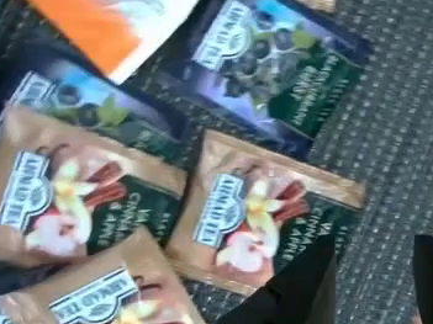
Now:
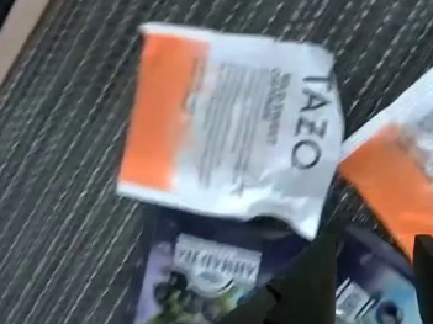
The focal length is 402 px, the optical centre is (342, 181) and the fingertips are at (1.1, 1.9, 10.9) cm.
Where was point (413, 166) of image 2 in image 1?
out of view
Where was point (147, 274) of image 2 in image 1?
out of view
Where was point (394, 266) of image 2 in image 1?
[70, 58]
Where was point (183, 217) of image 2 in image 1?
out of view
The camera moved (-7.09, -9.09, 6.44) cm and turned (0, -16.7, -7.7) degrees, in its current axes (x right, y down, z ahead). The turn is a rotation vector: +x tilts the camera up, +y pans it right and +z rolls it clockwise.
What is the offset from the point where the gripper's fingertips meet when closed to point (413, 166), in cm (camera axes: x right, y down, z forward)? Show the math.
Match in image 1: out of view, so can't triangulate
Depth by eye ≈ 13.4 cm
Right of the camera = (x - centre x) · depth / focal length = (413 - 342) · 13.4 / 402 = 2.4 cm
Down from the camera = (y - centre y) · depth / focal length = (166 - 181) · 13.4 / 402 = -0.5 cm
Offset = (right, down, depth) - fingertips = (2.4, -0.5, 13.4) - (1.1, 1.9, 10.9) = (1.3, -2.4, 2.5) cm
If I closed now, would that point be between the fingertips? no
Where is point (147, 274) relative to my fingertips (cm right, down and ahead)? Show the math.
Match in image 1: out of view, so can't triangulate
Depth by eye ≈ 15.5 cm
Right of the camera = (x - centre x) · depth / focal length = (147 - 342) · 15.5 / 402 = -7.5 cm
Down from the camera = (y - centre y) · depth / focal length = (274 - 181) · 15.5 / 402 = 3.6 cm
Offset = (right, down, depth) - fingertips = (-7.5, 3.6, 15.5) - (1.1, 1.9, 10.9) = (-8.6, 1.7, 4.6) cm
If I closed now, would that point be between the fingertips? no
